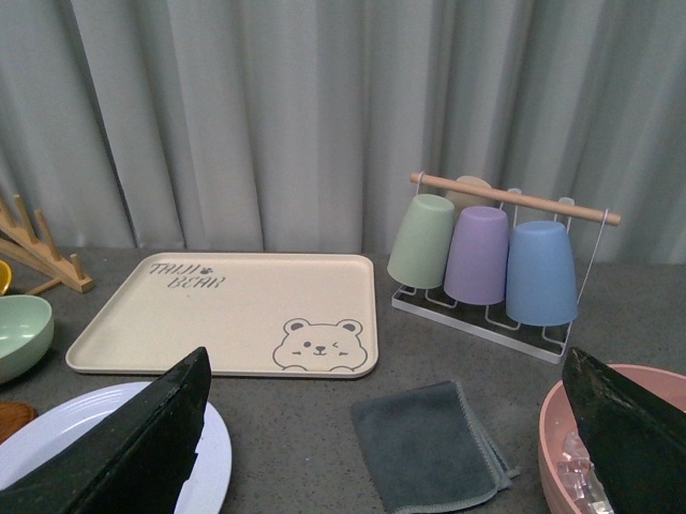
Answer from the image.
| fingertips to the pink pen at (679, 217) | not in view |
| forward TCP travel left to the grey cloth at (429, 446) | 188 mm |
